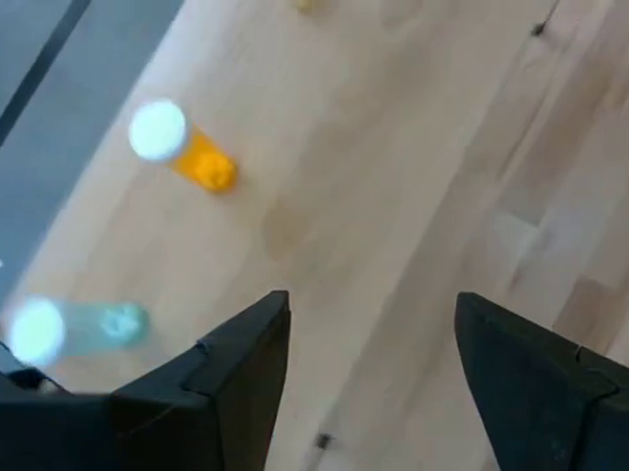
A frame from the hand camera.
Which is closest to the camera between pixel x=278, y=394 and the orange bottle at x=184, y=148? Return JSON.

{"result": "pixel x=278, y=394"}

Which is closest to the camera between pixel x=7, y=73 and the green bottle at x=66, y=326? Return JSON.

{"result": "green bottle at x=66, y=326"}

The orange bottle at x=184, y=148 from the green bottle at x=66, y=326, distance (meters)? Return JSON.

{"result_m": 0.088}

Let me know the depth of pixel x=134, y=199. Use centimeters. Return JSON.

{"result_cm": 25.1}

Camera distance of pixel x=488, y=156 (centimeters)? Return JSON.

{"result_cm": 34.9}

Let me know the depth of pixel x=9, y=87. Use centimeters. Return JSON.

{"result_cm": 140.2}

